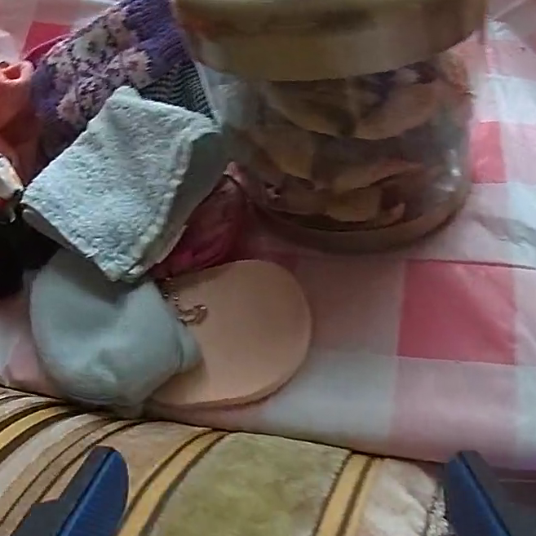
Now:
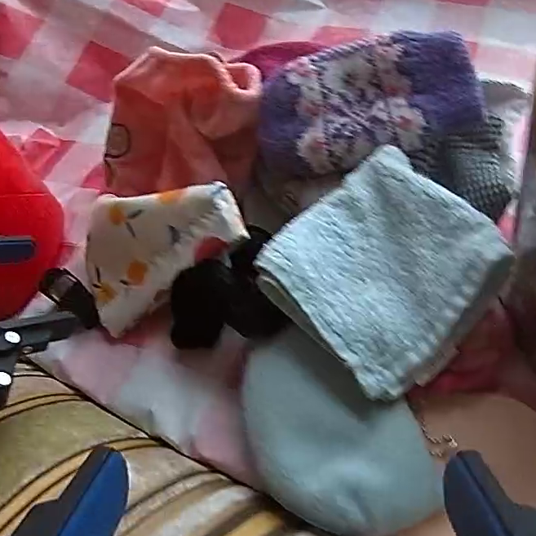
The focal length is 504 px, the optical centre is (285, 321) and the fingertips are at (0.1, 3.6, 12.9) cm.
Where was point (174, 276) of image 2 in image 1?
out of view
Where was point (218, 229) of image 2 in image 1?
out of view
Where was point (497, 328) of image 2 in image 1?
[228, 202]
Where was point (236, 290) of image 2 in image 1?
[13, 230]
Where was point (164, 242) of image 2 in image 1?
out of view
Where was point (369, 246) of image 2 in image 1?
[107, 166]
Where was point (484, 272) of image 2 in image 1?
[189, 152]
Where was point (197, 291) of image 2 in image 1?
out of view
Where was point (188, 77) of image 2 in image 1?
out of view
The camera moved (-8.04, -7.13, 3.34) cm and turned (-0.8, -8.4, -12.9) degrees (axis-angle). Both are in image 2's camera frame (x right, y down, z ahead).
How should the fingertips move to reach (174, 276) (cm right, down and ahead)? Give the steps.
In image 1: out of view, so can't triangulate
Depth ≈ 27.4 cm
Right of the camera = (x − centre x) × depth / focal length = (174 − 285) × 27.4 / 504 = -6.0 cm
Down from the camera = (y − centre y) × depth / focal length = (276 − 321) × 27.4 / 504 = -2.4 cm
Offset = (right, down, depth) − fingertips = (-6.0, -2.4, 27.4) − (0.1, 3.6, 12.9) = (-6.1, -6.0, 14.5) cm
Would closing now pinch that exact spot? no
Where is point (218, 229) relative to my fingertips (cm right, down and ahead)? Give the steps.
In image 1: out of view, so can't triangulate
Depth ≈ 25.7 cm
Right of the camera = (x − centre x) × depth / focal length = (218 − 285) × 25.7 / 504 = -3.4 cm
Down from the camera = (y − centre y) × depth / focal length = (229 − 321) × 25.7 / 504 = -4.7 cm
Offset = (right, down, depth) − fingertips = (-3.4, -4.7, 25.7) − (0.1, 3.6, 12.9) = (-3.5, -8.3, 12.8) cm
Would closing now pinch that exact spot? no
